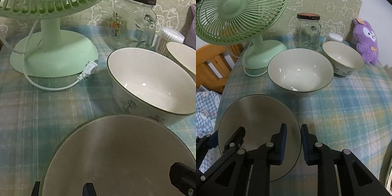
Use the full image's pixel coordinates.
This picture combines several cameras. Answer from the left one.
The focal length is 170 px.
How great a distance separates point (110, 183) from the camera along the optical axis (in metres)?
0.13

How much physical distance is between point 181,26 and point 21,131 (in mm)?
541

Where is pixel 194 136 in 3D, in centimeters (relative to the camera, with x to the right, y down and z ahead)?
(16.0, 4.9, 23.9)

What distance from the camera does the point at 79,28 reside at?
0.42m

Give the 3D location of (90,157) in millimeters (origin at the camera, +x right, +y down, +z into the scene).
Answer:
(-5, 46, 124)

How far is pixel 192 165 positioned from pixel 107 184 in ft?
0.25

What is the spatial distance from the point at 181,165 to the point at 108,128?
65 millimetres

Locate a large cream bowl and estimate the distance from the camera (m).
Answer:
(152, 82), 0.246 m

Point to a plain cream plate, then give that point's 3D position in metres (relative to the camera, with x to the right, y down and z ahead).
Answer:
[116,171], at (0.018, 0.061, 0.136)

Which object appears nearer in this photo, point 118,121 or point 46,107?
point 118,121

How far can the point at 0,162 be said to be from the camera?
0.521ft

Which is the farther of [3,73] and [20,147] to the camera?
[3,73]

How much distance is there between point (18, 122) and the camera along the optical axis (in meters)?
0.20

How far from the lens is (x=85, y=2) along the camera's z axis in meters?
0.20

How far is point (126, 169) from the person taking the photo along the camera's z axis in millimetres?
137

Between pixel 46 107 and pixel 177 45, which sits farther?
pixel 177 45

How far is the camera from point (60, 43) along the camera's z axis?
1.017ft

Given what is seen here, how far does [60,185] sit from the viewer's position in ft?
0.32

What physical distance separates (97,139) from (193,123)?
213mm

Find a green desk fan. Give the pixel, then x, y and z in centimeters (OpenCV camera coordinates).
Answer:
[50, 41], at (-8.1, -10.8, 29.5)
